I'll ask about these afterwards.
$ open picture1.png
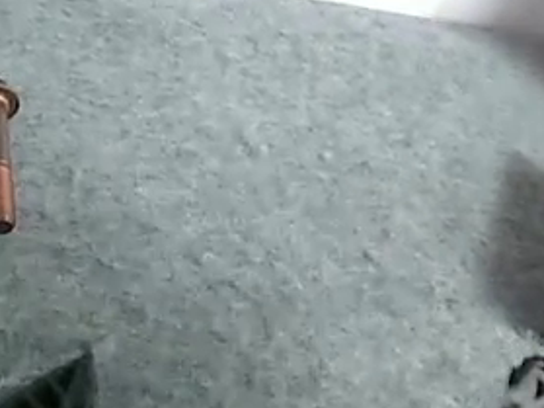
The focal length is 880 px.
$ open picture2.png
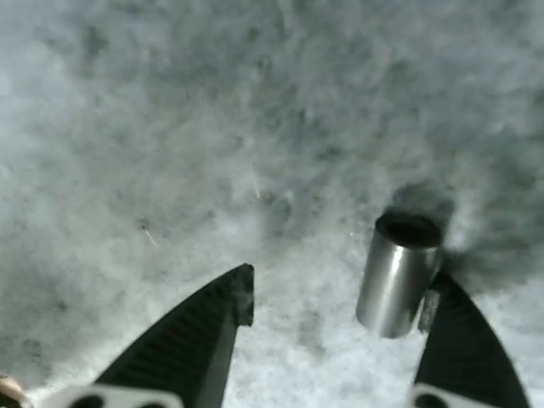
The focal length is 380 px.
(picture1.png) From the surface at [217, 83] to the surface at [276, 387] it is 7.4 inches.
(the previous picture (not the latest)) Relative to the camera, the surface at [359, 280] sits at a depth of 14.6 inches.
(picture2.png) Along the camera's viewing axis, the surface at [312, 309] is 5.2 inches out.
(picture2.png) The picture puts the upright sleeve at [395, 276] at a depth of 4.1 inches.
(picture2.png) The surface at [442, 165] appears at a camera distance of 4.0 inches.
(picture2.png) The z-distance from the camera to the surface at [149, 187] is 4.7 inches.
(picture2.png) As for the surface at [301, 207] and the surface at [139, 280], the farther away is the surface at [139, 280].
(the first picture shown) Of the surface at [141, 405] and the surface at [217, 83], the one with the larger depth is the surface at [217, 83].
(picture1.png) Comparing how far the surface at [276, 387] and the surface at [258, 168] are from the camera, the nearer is the surface at [276, 387].
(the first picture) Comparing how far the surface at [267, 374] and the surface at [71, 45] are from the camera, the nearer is the surface at [267, 374].
